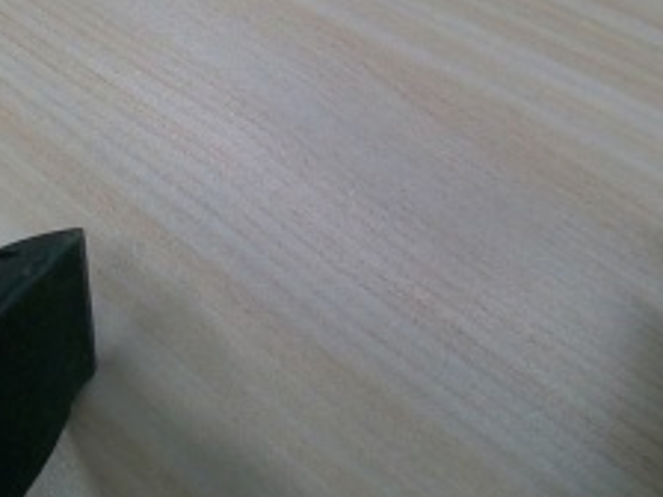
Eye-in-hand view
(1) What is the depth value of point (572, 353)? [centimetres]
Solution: It's about 10.1 centimetres away.
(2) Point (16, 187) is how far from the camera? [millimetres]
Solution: Depth: 112 millimetres.
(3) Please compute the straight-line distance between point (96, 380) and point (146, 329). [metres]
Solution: It comes to 0.010 metres.
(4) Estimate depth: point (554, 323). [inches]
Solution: Somewhere near 4.1 inches.
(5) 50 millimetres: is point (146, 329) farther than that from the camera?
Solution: yes
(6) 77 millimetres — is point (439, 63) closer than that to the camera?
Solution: no
